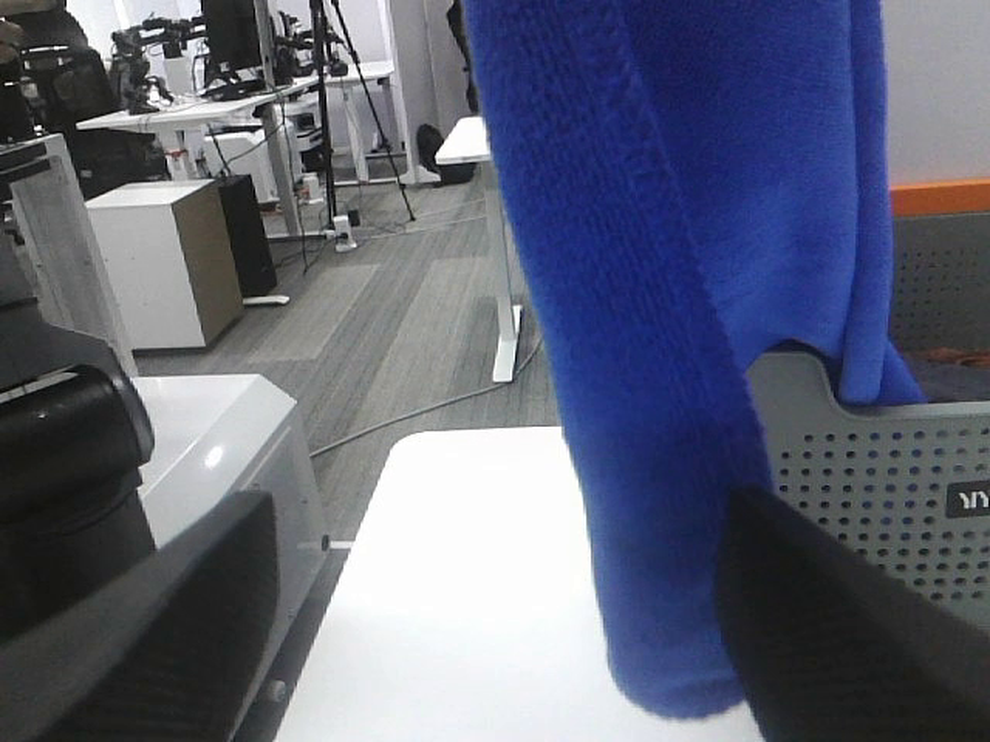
Prompt: left/right + up/down from the gripper axis to the towel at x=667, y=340
Response: 1.0 inches to the right; 1.2 inches up

Prompt: How far the fingers are from the perforated basket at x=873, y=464?
Response: About 11.6 inches

Prompt: What's the camera depth reading for the towel?
Response: About 4.7 inches

